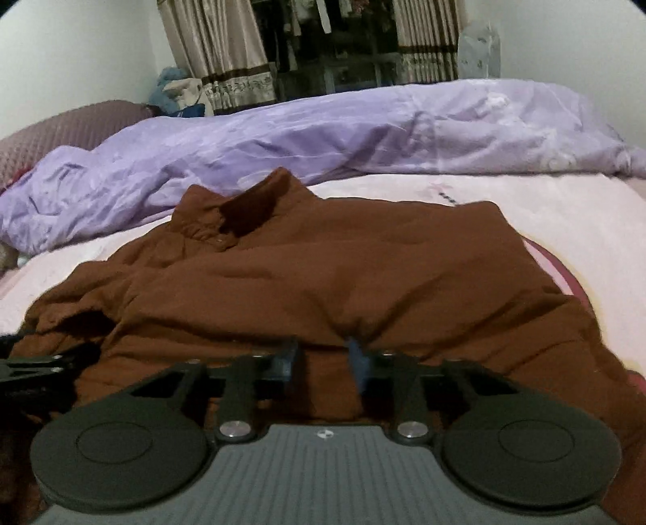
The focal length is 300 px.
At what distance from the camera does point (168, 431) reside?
5.0 centimetres

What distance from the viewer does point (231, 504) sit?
0.04m

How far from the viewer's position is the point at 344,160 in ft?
1.37

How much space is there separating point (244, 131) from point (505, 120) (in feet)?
1.71

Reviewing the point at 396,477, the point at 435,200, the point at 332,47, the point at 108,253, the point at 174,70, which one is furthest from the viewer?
the point at 332,47

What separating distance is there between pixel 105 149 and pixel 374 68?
7.943ft

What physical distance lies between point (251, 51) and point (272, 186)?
2.22 metres

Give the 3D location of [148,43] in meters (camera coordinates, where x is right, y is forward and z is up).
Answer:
(-1.551, 1.684, 1.973)

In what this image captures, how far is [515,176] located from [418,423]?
0.41m

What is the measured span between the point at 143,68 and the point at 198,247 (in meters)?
2.63

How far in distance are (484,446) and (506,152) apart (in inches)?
16.74

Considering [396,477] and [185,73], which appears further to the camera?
[185,73]

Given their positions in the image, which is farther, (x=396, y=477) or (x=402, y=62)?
(x=402, y=62)

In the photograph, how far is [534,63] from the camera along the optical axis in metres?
1.08

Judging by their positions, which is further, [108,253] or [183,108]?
[183,108]

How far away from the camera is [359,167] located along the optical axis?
41.7cm

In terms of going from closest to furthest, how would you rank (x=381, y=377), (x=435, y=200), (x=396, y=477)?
(x=396, y=477) < (x=381, y=377) < (x=435, y=200)

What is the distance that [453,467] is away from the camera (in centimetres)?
4.2

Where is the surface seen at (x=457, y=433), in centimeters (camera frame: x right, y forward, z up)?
(2.7, 5.1, -3.4)

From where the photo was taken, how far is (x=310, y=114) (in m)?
0.54

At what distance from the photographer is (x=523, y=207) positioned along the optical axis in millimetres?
281

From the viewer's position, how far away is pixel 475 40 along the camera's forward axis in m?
1.47

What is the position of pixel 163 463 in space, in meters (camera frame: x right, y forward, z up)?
(-0.030, 0.041, -0.036)
